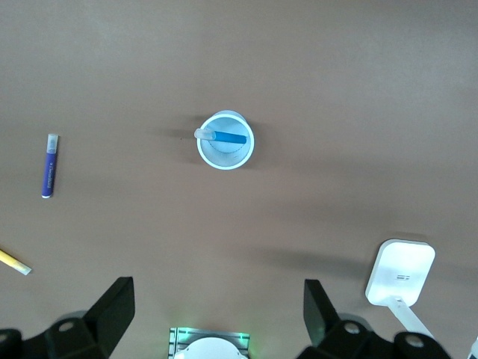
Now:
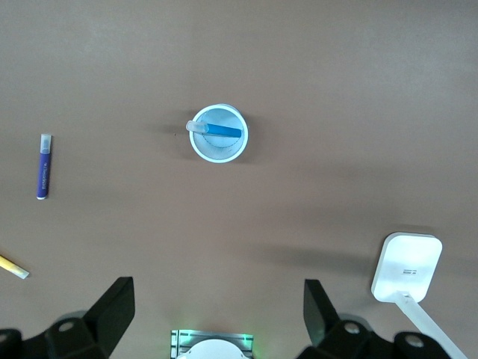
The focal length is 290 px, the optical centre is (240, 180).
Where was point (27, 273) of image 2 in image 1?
[29, 269]
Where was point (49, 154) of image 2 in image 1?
[55, 154]
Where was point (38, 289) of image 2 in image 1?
[40, 285]
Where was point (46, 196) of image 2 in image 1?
[51, 195]
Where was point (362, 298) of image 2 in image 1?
[356, 301]
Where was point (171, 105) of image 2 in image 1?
[178, 109]
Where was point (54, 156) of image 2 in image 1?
[61, 156]
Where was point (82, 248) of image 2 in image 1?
[85, 247]
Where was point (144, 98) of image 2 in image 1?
[152, 102]
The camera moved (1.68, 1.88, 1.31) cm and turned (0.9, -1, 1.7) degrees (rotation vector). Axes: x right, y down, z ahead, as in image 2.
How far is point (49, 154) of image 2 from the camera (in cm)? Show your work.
In image 1: (55, 154)
Lens distortion: small
With the camera's turn undone = (55, 154) rotated by (-0.9, 1, -1.7) degrees = (62, 164)
Disparity in x = 62 - 49 = 13 px
Pixels from centre = 62 - 240 = -178 px
Depth = (focal length * move right - pixels from centre * move ahead) / disparity = (290 * 1.68 - (-178) * 1.31) / 13 = (487.2 - (-233.18)) / 13 = 720.38 / 13 = 55.4 cm
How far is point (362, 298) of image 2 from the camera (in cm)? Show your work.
In image 1: (356, 301)
Lens distortion: small
With the camera's turn undone = (356, 301) rotated by (-0.9, 1, -1.7) degrees = (366, 304)
Disparity in y = 304 - 298 = 6 px, too small to triangulate
Depth ≈ 65.6 cm
